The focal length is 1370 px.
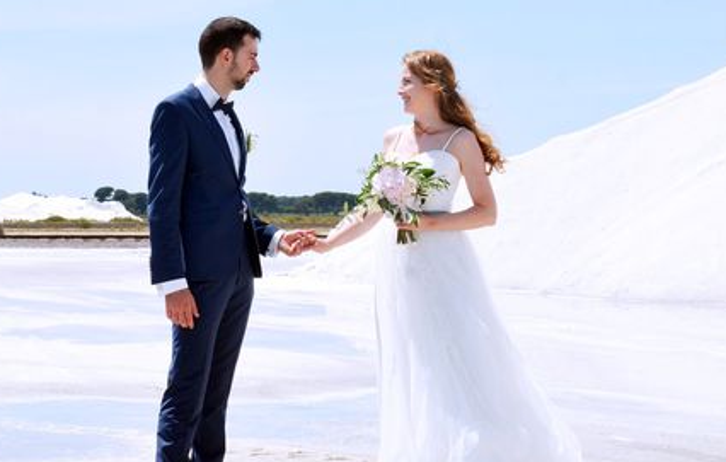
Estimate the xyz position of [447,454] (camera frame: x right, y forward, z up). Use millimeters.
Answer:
(365, 5953, -967)

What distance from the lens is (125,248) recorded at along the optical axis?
44144 mm

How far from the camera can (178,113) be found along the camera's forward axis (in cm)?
568

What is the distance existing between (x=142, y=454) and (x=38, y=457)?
59cm

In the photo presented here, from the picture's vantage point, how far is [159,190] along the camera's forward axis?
18.4 feet

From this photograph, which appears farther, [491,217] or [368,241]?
[368,241]

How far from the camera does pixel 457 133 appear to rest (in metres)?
6.19

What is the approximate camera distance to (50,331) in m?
15.7

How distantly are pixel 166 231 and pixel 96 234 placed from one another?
50922mm

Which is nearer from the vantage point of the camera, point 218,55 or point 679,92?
point 218,55

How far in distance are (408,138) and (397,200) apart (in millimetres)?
463

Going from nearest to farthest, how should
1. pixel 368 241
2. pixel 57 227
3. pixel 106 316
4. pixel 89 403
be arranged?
pixel 89 403
pixel 106 316
pixel 368 241
pixel 57 227

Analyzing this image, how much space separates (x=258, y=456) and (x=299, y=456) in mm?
236

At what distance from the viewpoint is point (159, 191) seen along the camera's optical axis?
18.4 ft

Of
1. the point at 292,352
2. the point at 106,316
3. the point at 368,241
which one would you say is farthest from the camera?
the point at 368,241

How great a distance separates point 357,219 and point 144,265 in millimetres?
26625

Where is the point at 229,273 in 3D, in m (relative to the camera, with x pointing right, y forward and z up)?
(-0.57, 5.79, -0.18)

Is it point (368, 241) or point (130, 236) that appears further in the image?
point (130, 236)

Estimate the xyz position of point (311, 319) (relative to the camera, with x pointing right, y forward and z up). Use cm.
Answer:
(-66, 1749, -113)

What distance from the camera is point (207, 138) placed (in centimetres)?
575

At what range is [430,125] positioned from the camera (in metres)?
6.30

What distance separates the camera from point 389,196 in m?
6.03

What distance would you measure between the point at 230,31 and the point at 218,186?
662 mm
